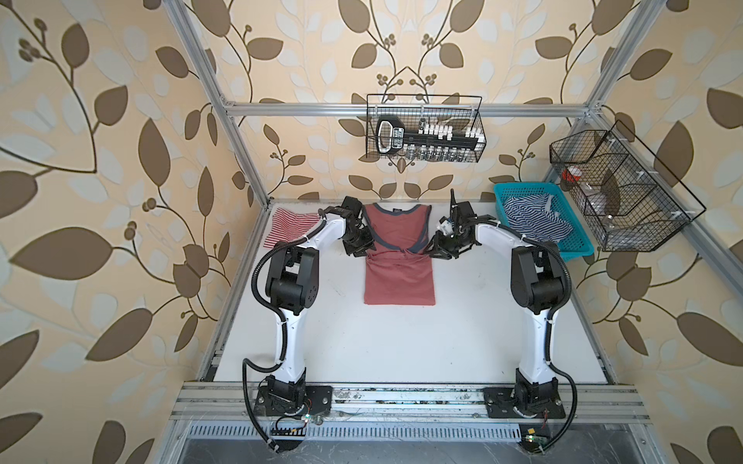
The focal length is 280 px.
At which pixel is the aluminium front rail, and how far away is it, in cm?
(224, 402), 77.0 cm
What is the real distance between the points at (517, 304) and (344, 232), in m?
0.446
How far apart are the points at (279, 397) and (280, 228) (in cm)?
59.6
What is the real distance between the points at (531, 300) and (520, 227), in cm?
58.9
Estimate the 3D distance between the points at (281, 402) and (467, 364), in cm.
50.6
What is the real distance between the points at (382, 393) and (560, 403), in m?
0.470
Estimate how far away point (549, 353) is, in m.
0.617
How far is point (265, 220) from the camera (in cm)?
119.1
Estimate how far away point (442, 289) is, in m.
0.965
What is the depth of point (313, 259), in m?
0.563
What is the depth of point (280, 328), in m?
0.607
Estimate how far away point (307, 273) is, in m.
0.564
